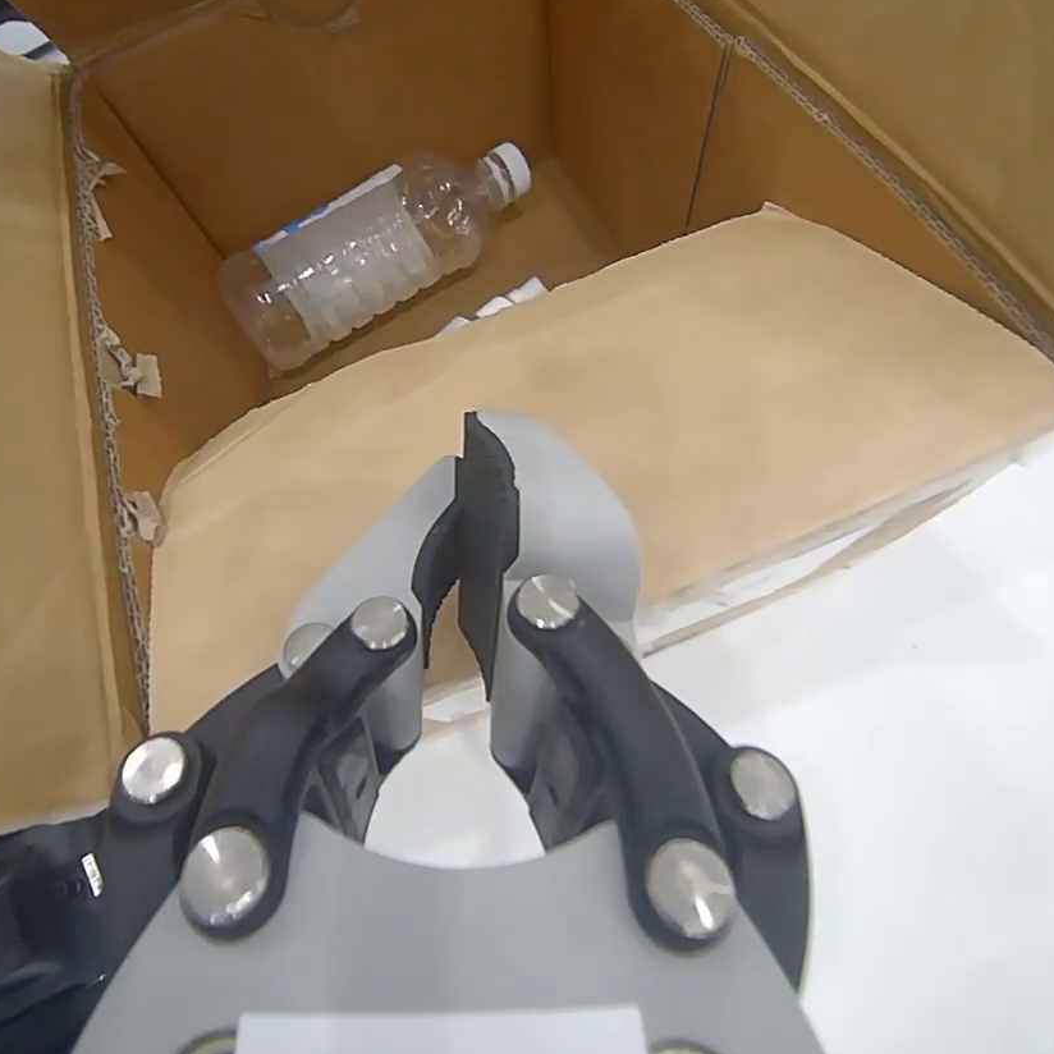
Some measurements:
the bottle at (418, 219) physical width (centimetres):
6.6
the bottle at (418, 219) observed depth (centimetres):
33.1
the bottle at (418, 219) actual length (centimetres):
18.1
